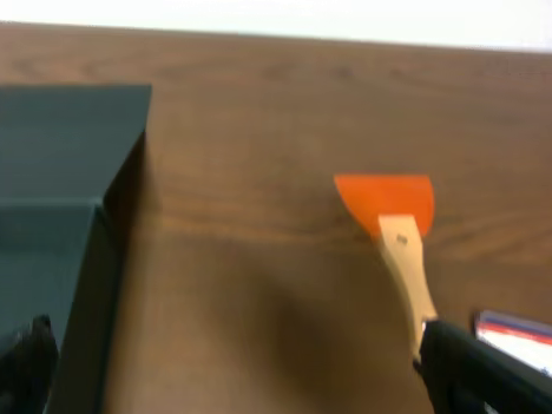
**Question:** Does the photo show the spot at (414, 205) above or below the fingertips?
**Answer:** Above

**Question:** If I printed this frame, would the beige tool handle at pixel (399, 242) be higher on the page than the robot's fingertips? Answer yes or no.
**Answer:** Yes

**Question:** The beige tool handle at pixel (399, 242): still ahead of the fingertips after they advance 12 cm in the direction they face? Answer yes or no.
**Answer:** Yes

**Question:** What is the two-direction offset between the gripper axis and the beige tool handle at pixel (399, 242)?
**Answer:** Right: 14.3 cm and down: 9.4 cm

